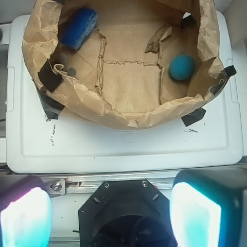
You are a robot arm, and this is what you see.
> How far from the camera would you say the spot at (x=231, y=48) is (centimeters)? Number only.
33.9
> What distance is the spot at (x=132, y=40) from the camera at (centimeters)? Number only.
31.9
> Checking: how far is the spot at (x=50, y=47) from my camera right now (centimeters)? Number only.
17.9
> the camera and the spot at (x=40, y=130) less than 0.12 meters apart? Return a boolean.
false
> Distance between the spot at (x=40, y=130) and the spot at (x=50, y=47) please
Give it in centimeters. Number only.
15.7
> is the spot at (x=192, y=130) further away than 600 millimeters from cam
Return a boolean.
false
